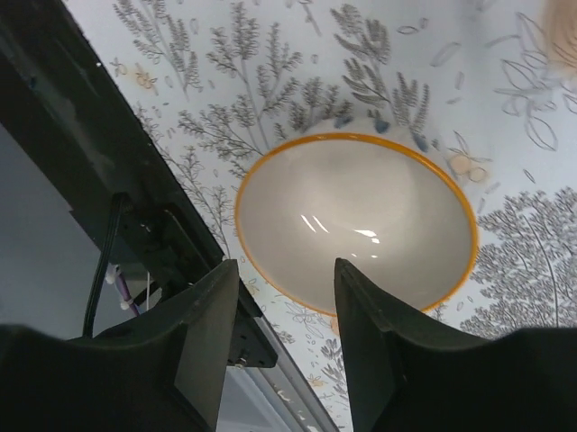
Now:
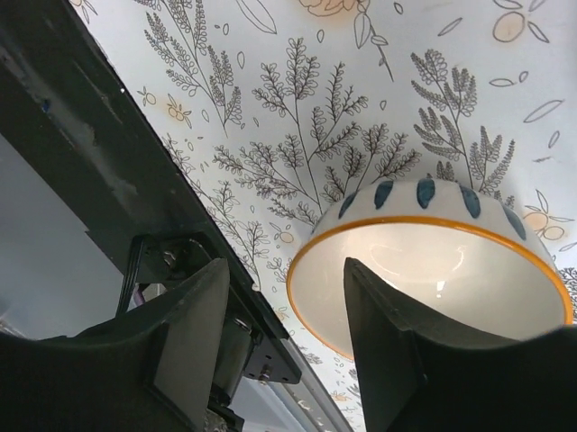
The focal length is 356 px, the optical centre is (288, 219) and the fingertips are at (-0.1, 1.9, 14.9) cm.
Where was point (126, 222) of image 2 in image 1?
[105, 196]
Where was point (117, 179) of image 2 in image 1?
[97, 153]
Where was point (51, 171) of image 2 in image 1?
[39, 150]
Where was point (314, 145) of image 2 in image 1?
[262, 103]
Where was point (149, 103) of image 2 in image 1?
[120, 74]
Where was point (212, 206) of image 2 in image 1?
[180, 173]
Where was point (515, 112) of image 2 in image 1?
[423, 57]
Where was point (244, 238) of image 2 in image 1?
[211, 204]
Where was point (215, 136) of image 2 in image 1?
[179, 101]
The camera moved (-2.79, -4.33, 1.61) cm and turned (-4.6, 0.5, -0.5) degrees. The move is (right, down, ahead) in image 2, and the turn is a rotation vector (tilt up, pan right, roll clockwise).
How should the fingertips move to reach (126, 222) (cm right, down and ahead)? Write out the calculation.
Same point in image 1: (105, 196)
Lens distortion: small
Without the rotation = (105, 196) rotated by (4.6, -0.5, 0.5) degrees = (100, 165)
Shift in y = 165 - 222 = -57 px
Pixels from centre = 165 - 219 = -54 px
Depth = (focal length × move down - pixels from centre × move ahead) / shift = (356 × (-4.33) - (-54) × 1.61) / (-57) = (-1541.48 - (-86.94)) / (-57) = -1454.54 / (-57) = 25.5 cm
Right of the camera = (x - centre x) × depth / focal length = (126 - 288) × 25.5 / 356 = -11.6 cm
Down from the camera = (y - centre y) × depth / focal length = (222 - 219) × 25.5 / 356 = 0.2 cm
Offset = (right, down, depth) - fingertips = (-11.6, 0.2, 25.5) - (-0.1, 1.9, 14.9) = (-11.5, -1.7, 10.6) cm
Would closing now pinch that exact spot? no
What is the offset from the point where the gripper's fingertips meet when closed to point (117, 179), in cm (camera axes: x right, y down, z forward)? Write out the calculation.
Same point in image 1: (97, 153)
Lens distortion: small
Without the rotation = (97, 153) rotated by (4.6, -0.5, 0.5) degrees = (90, 121)
Shift in y = 121 - 179 = -58 px
Pixels from centre = 121 - 219 = -98 px
Depth = (focal length × move down - pixels from centre × move ahead) / shift = (356 × (-4.33) - (-98) × 1.61) / (-58) = (-1541.48 - (-157.78)) / (-58) = -1383.7 / (-58) = 23.9 cm
Right of the camera ≈ -11.6 cm
Down from the camera ≈ -2.7 cm
Offset = (right, down, depth) - fingertips = (-11.6, -2.7, 23.9) - (-0.1, 1.9, 14.9) = (-11.5, -4.6, 9.0) cm
Would closing now pinch that exact spot? no
